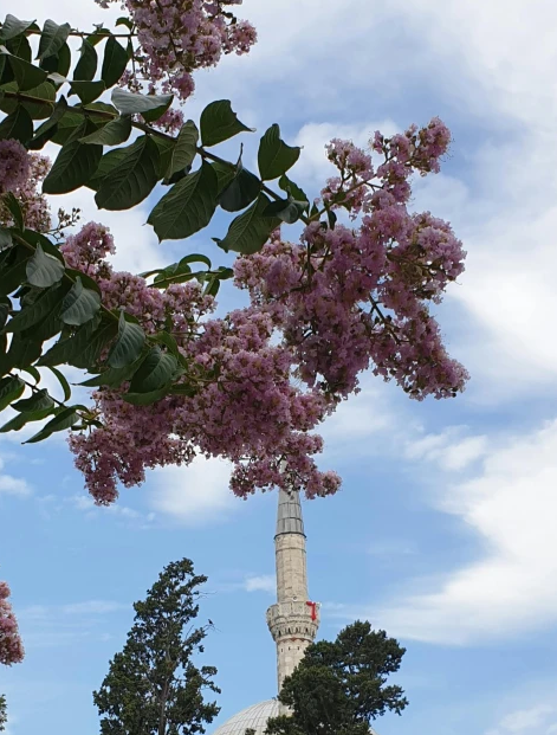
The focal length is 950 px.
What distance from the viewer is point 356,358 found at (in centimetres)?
324

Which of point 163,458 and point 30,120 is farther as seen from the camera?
point 163,458

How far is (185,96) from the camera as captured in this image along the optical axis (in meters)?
3.69

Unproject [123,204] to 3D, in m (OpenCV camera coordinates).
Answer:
(-0.40, -0.42, 2.44)

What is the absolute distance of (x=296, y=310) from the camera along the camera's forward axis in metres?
3.20

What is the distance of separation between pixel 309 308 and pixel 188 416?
2.99 ft

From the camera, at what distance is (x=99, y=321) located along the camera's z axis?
2.87 m

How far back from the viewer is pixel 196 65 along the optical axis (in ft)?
11.4

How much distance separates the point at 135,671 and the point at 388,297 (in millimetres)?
26212

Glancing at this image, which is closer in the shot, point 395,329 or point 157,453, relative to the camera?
point 395,329

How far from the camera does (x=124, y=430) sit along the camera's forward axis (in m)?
4.18

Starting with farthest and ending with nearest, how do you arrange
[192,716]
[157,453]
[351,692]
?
1. [351,692]
2. [192,716]
3. [157,453]

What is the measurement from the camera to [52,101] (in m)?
2.47

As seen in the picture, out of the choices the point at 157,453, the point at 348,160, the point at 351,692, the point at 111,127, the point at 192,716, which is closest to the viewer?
the point at 111,127

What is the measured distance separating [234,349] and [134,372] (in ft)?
1.98

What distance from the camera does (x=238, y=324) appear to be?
381 centimetres

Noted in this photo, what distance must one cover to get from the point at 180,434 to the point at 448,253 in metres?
1.46

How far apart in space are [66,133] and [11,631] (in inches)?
168

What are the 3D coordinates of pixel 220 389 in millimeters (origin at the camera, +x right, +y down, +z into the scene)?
(-229, 89, 3752)

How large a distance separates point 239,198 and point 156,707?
86.0 feet

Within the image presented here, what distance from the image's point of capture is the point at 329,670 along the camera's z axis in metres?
31.7

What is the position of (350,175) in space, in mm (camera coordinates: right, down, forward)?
(247, -657, 3240)
